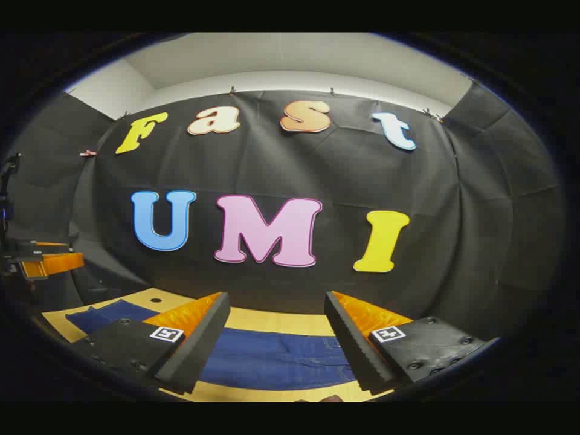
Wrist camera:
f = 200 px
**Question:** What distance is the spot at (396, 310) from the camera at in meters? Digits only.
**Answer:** 0.72

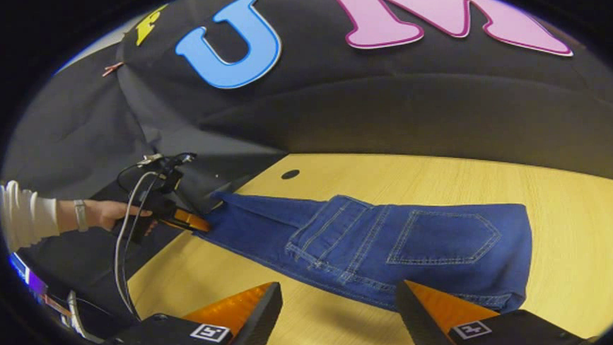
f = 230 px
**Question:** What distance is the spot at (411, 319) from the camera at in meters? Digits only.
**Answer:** 0.09

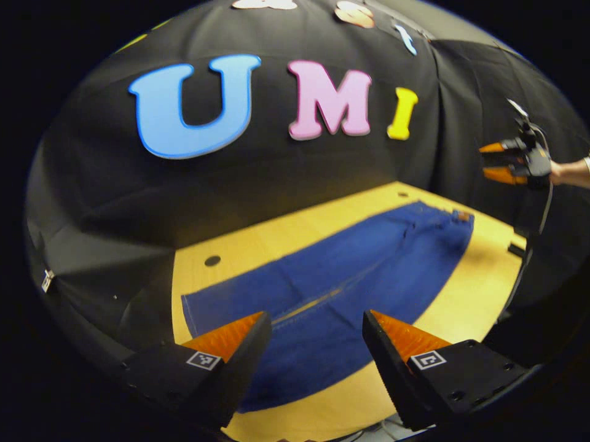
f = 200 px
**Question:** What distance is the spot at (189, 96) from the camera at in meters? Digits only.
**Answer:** 0.33

